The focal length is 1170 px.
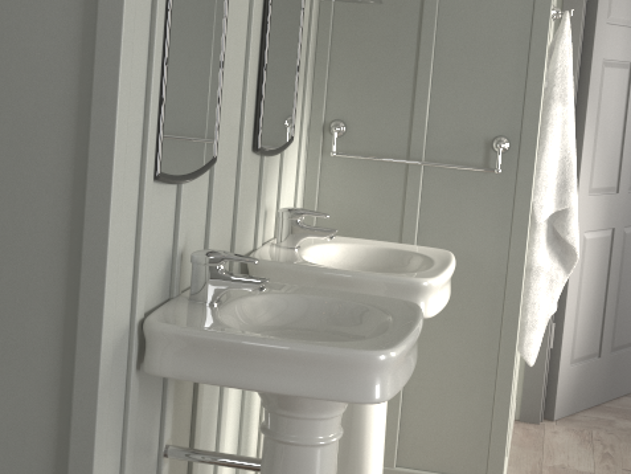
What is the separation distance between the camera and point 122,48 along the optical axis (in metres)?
2.17

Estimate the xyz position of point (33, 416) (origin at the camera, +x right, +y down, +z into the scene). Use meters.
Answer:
(-0.55, 0.35, 2.32)

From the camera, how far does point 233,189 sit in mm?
3076

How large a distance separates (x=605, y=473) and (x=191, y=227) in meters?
2.33

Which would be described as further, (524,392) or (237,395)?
(524,392)

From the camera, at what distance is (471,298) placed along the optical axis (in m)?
3.89

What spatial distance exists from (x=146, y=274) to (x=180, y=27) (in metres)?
0.52

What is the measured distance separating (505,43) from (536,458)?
167cm

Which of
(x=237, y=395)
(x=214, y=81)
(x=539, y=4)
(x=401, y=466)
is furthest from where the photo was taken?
(x=401, y=466)

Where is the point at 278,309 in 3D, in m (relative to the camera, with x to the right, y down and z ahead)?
(-0.09, 0.17, 2.81)

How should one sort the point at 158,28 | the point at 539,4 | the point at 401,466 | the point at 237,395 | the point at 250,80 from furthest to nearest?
the point at 401,466, the point at 539,4, the point at 237,395, the point at 250,80, the point at 158,28

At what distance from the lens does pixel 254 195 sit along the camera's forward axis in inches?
130

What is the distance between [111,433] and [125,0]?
2.85ft

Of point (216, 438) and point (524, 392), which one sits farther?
point (524, 392)

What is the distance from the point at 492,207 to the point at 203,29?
1.53 metres

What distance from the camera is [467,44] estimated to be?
12.4 ft

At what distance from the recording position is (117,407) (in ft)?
7.90

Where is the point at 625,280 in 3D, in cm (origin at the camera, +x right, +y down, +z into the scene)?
(140, 19, 526)

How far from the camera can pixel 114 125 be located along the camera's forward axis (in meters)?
2.19

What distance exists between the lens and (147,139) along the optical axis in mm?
2359

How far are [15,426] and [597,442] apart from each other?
300cm

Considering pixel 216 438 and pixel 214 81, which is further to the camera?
pixel 216 438

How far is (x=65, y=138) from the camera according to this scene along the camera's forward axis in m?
2.23
